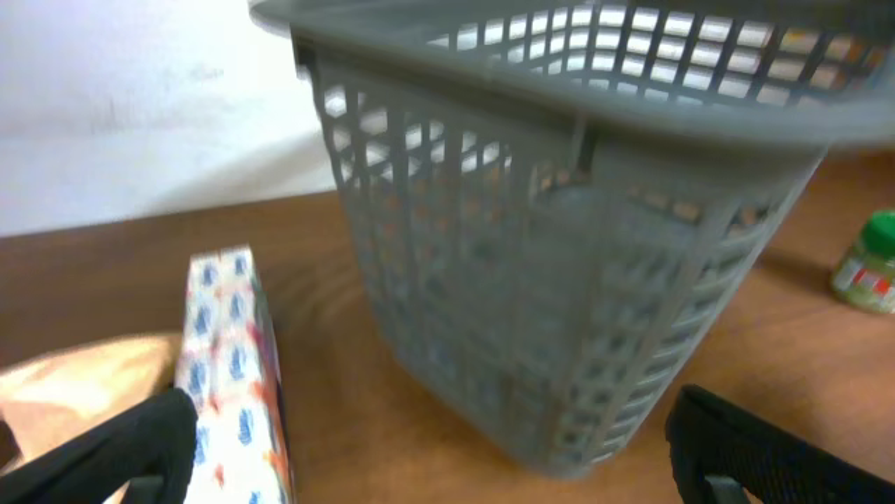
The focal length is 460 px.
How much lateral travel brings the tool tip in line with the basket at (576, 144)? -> Right 3.8 cm.
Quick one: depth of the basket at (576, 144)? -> 13.4 cm.
